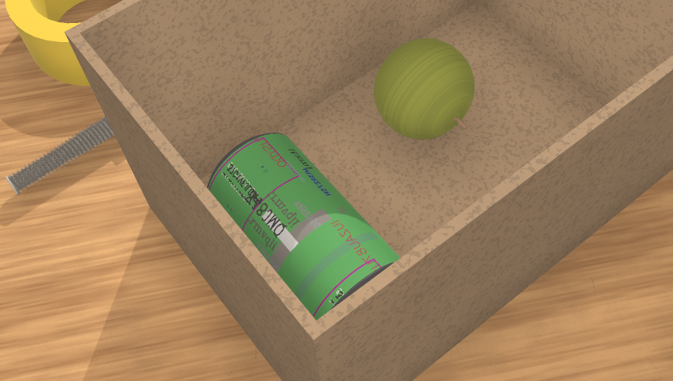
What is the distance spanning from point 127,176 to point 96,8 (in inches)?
6.58

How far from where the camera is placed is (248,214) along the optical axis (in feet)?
1.451

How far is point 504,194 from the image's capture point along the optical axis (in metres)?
0.316

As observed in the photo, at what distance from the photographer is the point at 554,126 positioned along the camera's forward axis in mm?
536

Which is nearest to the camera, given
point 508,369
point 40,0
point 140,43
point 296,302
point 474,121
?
point 296,302

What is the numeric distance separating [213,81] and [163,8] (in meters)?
0.073

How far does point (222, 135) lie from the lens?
504 millimetres

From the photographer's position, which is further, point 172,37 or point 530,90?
point 530,90

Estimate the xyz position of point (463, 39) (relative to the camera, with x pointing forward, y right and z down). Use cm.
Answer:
(58.0, 9.6, -11.4)

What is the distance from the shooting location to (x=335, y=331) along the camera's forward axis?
11.64 inches

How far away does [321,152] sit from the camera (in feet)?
1.744

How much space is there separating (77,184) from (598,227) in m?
0.349

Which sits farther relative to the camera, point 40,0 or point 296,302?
point 40,0

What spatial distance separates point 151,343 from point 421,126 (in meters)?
0.217

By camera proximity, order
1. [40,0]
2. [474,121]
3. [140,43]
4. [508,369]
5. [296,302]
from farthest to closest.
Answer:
[40,0] > [474,121] > [508,369] > [140,43] > [296,302]

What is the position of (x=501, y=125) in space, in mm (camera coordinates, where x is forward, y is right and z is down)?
(538, 115, -45)

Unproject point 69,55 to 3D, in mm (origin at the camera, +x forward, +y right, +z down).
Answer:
(545, -190, -95)

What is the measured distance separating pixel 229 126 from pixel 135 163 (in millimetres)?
82

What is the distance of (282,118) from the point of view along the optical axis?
53.6 cm

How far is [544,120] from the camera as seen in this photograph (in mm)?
539

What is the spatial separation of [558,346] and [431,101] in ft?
0.550

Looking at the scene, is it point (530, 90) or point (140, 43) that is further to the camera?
point (530, 90)

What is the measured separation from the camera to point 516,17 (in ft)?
1.866
